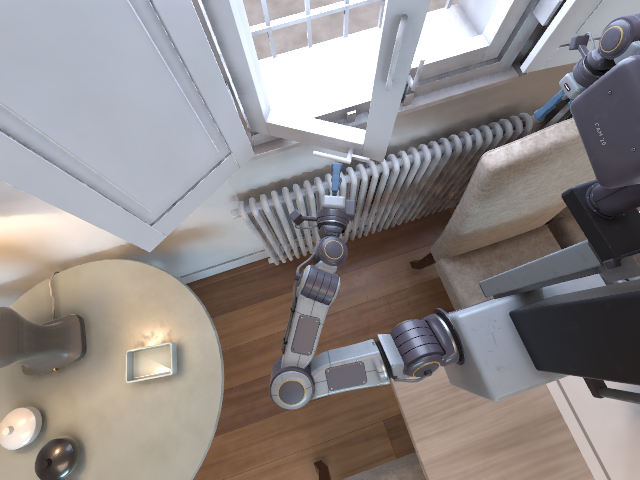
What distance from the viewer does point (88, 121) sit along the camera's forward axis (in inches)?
17.98

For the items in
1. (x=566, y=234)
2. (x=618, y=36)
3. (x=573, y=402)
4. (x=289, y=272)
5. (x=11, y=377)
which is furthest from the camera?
(x=289, y=272)

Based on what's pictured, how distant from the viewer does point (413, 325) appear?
2.085 feet

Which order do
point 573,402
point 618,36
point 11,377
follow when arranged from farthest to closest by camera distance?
point 11,377 > point 573,402 > point 618,36

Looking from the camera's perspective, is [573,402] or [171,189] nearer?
[171,189]

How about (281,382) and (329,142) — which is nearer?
(281,382)

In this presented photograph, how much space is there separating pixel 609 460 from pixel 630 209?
0.894 m

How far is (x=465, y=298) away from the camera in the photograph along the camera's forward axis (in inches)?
49.54

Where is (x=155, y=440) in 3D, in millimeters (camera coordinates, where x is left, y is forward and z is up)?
(502, 957, -612)

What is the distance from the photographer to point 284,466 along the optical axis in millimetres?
1516

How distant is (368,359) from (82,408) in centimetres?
97.3

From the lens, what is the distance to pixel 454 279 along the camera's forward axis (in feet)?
4.219

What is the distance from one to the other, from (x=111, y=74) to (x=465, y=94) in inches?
37.13

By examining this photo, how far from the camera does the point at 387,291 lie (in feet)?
5.754

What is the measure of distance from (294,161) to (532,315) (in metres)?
0.776

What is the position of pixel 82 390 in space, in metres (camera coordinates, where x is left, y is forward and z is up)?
(0.764, 1.008, -0.484)

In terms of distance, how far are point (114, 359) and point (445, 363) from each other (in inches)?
40.38

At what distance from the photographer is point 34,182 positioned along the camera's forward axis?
1.482ft

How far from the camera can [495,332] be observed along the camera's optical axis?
0.575 m

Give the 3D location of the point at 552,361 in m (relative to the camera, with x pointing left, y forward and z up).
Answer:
(-0.375, 0.506, -0.196)

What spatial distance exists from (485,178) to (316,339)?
65.0 cm

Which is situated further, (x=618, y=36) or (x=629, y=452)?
(x=629, y=452)

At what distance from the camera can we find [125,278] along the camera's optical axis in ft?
3.662
